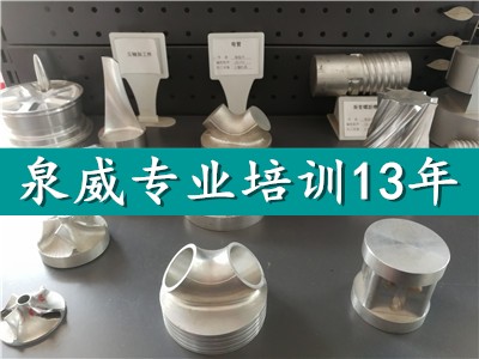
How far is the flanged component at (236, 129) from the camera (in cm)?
38.2
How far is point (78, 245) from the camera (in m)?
0.27
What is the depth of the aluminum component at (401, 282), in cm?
24.4
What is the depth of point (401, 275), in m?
0.22
